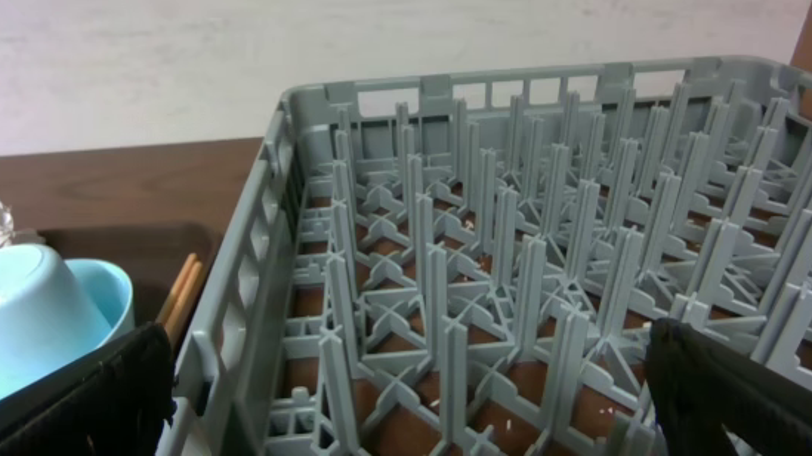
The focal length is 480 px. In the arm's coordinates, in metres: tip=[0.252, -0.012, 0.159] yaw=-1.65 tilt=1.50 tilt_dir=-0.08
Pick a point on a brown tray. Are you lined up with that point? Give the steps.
Brown tray: pixel (148, 249)
Spot straight below the gripper: below the image
Gap right in the image: about -0.229 m
Gap up in the image: about 0.270 m
Image right, in the arm's axes = (cos(yaw), sin(yaw)) = (cos(-1.65), sin(-1.65)) = (-0.079, -0.997)
Image up, in the arm's axes = (-sin(yaw), cos(yaw)) = (0.997, -0.079)
Move = gap right * image right + gap up * image up = -0.229 * (-0.079, -0.997) + 0.270 * (0.997, -0.079) = (0.287, 0.207) m
Goal = tip + move = (0.252, -0.012) + (0.287, 0.207) = (0.539, 0.195) m
Distance to move = sqrt(0.287^2 + 0.207^2) = 0.354 m
Lined up (within 0.02 m)? 0.354 >= 0.02, so no
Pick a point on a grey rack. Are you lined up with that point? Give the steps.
Grey rack: pixel (471, 233)
Spot straight below the gripper: below the image
Gap right in the image: about 0.046 m
Gap up in the image: about 0.262 m
Image right, in the arm's axes = (cos(yaw), sin(yaw)) = (cos(-1.65), sin(-1.65)) = (-0.079, -0.997)
Image up, in the arm's axes = (-sin(yaw), cos(yaw)) = (0.997, -0.079)
Move = gap right * image right + gap up * image up = 0.046 * (-0.079, -0.997) + 0.262 * (0.997, -0.079) = (0.258, -0.067) m
Goal = tip + move = (0.252, -0.012) + (0.258, -0.067) = (0.510, -0.079) m
Distance to move = sqrt(0.258^2 + (-0.067)^2) = 0.267 m
Lined up (within 0.02 m)? 0.267 >= 0.02, so no
